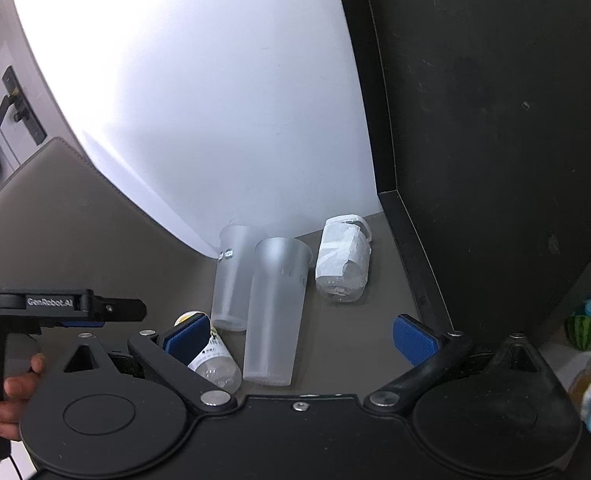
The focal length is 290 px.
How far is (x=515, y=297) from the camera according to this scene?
133mm

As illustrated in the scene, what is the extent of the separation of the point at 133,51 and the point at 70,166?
0.681 feet

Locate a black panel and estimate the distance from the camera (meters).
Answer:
(485, 165), 0.150 meters

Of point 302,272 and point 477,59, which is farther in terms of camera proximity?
point 302,272

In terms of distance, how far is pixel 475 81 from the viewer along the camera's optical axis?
0.423 feet

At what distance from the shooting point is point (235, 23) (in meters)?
0.288

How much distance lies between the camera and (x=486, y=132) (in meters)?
0.137

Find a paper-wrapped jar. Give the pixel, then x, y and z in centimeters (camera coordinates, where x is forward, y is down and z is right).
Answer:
(343, 266), at (33.0, 3.0, 5.5)

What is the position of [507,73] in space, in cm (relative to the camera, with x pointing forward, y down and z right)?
(9.3, -8.3, 10.2)

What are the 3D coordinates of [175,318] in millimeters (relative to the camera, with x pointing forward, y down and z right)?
(428, 126, -196)

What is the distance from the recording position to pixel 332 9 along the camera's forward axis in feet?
0.885

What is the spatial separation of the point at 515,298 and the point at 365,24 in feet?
1.098

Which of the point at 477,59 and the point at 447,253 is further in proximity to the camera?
the point at 447,253

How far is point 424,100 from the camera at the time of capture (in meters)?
0.226

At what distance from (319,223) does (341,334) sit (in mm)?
229

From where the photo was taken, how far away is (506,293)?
0.145m

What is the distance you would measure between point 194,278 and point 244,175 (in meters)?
0.206

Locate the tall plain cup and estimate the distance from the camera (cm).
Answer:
(275, 312), 32.9 cm

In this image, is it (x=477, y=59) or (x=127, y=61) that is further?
(x=127, y=61)

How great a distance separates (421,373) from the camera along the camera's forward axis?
2.54 inches
